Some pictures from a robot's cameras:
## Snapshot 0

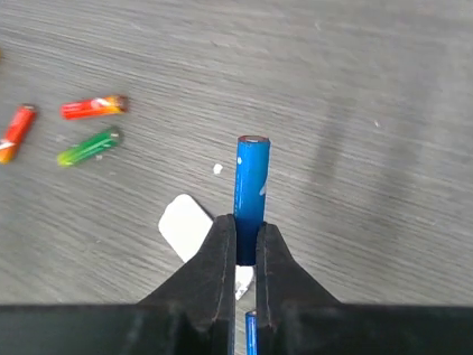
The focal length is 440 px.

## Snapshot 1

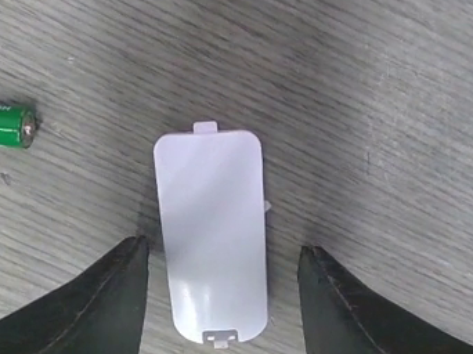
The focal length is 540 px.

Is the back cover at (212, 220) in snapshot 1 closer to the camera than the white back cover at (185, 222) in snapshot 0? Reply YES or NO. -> YES.
